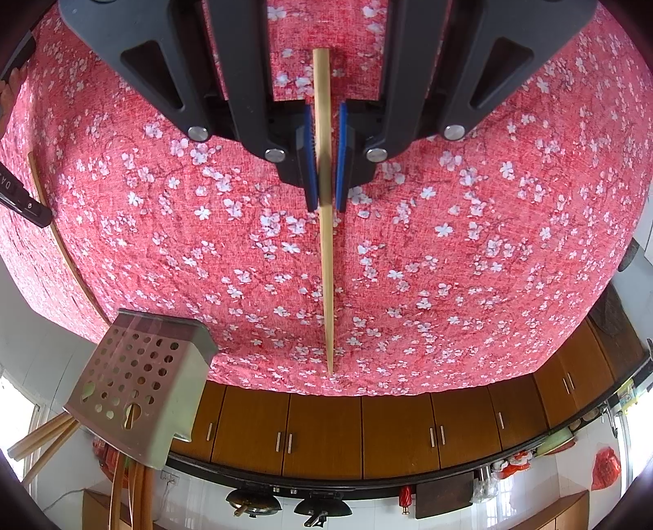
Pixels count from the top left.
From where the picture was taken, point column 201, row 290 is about 18.3 cm away.
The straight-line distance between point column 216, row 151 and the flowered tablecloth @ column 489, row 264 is 19.0 cm.
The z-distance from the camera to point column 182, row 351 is 18.5 cm.
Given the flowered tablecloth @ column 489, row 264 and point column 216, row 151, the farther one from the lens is the flowered tablecloth @ column 489, row 264.
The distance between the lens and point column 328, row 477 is 85.0 cm.
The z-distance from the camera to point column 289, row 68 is 8.9 cm.
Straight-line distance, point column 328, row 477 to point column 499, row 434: 92.8 cm.
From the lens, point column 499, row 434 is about 87.0 cm away.
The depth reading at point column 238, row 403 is 116.6 cm.
